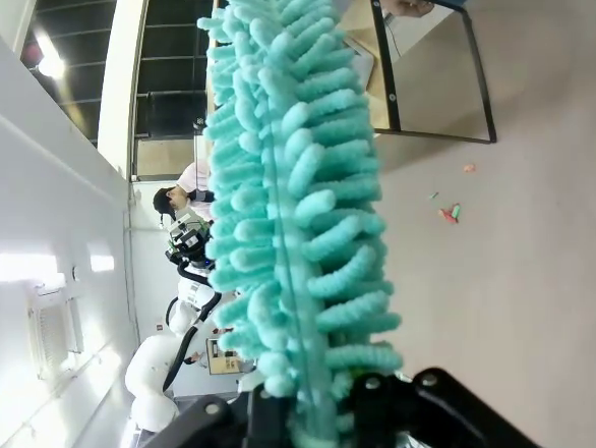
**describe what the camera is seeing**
A gripper holds a fluffy teal duster up close in a sideways view of a room, with a person, white robotic equipment and a few small bits on the floor behind it.

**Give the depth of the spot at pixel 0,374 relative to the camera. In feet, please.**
It's roughly 5 feet from the lens.

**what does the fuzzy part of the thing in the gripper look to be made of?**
It looks like soft chenille or microfiber fabric.

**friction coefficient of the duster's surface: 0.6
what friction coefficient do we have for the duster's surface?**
0.6

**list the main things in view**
teal duster, black gripper, person, white robot arm, black metal frame, small scraps on floor

